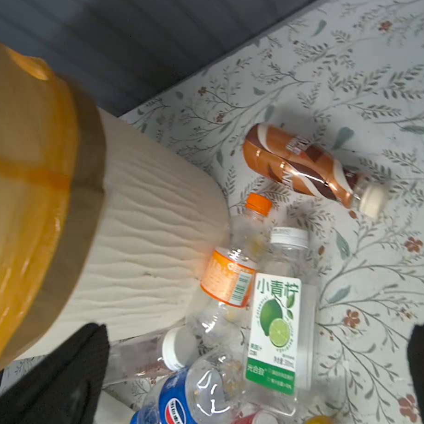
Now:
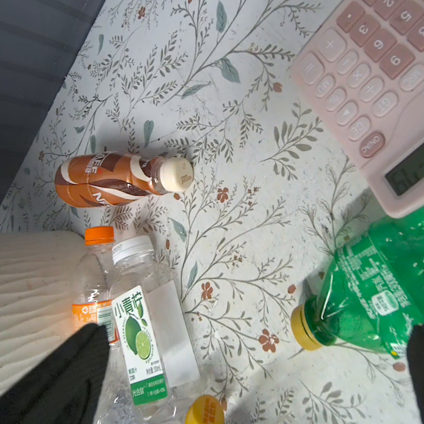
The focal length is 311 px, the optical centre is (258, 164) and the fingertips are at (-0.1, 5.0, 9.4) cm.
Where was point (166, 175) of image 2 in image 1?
[371, 199]
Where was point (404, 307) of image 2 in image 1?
out of view
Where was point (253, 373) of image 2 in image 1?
out of view
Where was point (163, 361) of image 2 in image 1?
[296, 361]
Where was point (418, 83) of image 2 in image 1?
out of view
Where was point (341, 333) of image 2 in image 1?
out of view
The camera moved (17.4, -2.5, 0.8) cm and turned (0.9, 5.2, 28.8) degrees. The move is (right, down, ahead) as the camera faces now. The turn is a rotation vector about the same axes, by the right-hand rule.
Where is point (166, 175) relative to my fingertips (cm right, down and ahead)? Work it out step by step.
Match in image 1: (371, 199)
Lens distortion: small
Corrected for the turn = (371, 199) rotated by (-0.9, -5.2, -28.8) degrees = (345, 152)
Parallax in x = 345 - 166 = 179 px
Pixels from centre = 345 - 258 = 87 px
Depth = (focal length × move right - pixels from centre × move ahead) / parallax = (311 × 17.4 - 87 × 0.8) / 179 = (5411.4 - 69.6) / 179 = 5341.8 / 179 = 29.8 cm
Right of the camera = (x - centre x) × depth / focal length = (166 - 258) × 29.8 / 311 = -8.8 cm
Down from the camera = (y - centre y) × depth / focal length = (175 - 164) × 29.8 / 311 = 1.1 cm
Offset = (right, down, depth) - fingertips = (-8.8, 1.1, 29.8) - (-0.1, 5.0, 9.4) = (-8.7, -3.9, 20.4) cm
Is that point where the fingertips would close? no
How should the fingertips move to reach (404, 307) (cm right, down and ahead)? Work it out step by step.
Match in image 1: out of view, so can't triangulate
Estimated depth ≈ 17.5 cm
Right of the camera ≈ 8.3 cm
Down from the camera ≈ 7.6 cm
Offset = (right, down, depth) - fingertips = (8.3, 7.6, 17.5) - (-0.1, 5.0, 9.4) = (8.4, 2.6, 8.1) cm
Is that point where the fingertips would close? no
